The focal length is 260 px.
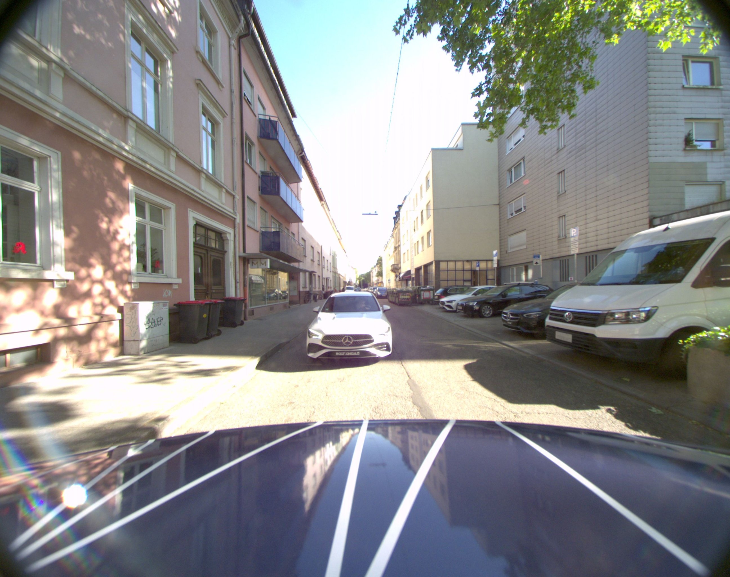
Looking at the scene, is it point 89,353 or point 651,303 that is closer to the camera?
point 651,303

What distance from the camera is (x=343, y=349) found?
4781 mm

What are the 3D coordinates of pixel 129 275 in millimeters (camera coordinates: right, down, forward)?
(-5099, -345, 5525)

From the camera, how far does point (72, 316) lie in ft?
14.5

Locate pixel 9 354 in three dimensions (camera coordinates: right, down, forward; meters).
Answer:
(-4.99, 0.88, 3.58)

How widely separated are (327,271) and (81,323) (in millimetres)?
31435

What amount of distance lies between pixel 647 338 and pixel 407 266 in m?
33.3

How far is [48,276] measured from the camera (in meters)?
4.11

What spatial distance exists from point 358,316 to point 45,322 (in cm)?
532

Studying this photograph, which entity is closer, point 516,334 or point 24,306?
point 24,306

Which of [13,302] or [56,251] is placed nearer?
[13,302]

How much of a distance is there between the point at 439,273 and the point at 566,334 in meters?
18.8

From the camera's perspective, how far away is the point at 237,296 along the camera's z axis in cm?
994

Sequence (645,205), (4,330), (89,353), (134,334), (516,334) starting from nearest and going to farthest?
(4,330) < (89,353) < (134,334) < (516,334) < (645,205)

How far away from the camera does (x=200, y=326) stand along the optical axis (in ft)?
21.5

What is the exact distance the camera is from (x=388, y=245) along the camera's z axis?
6286cm

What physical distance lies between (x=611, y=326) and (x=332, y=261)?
39095 mm

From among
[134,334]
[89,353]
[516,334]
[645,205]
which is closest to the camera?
[89,353]

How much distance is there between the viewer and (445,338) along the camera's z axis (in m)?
8.08

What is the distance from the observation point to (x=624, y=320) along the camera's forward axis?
3923 millimetres

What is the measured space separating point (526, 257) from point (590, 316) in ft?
58.0

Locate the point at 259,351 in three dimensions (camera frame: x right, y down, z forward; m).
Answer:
(-2.64, 1.49, 6.34)

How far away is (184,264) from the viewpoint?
23.5 feet
